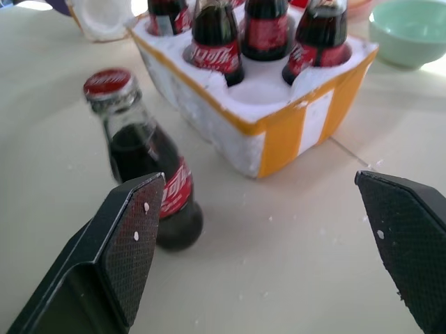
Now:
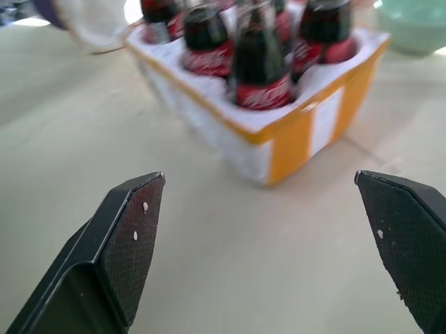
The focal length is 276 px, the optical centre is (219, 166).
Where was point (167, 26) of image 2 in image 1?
[174, 19]
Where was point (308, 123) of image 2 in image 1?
[299, 120]
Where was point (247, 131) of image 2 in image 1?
[242, 122]
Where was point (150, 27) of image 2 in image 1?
[156, 19]
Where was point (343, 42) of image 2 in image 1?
[337, 48]
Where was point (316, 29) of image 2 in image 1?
[312, 34]
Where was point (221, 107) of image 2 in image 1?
[220, 99]
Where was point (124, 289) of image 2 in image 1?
on the gripper
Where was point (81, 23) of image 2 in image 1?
[85, 10]
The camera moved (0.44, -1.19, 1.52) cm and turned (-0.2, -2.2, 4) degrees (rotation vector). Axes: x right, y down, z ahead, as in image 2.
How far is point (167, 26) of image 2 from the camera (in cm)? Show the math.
In image 1: (174, 19)
Lens distortion: small
Without the rotation = (174, 19) rotated by (0.2, 2.2, -4) degrees = (175, 22)
Shift in x = 175 − 167 = 8 px, too small to triangulate
Depth ≈ 30.7 cm
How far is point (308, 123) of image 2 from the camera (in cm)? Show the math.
In image 1: (299, 120)
Lens distortion: small
Without the rotation = (299, 120) rotated by (0.2, 2.2, -4) degrees = (307, 113)
Shift in y = 113 − 123 = -10 px
Pixels from centre = 113 − 166 = -53 px
Depth = (focal length × move down − pixels from centre × move ahead) / shift = (276 × (-1.19) − (-53) × 1.52) / (-10) = (-328.44 − (-80.56)) / (-10) = -247.88 / (-10) = 24.8 cm
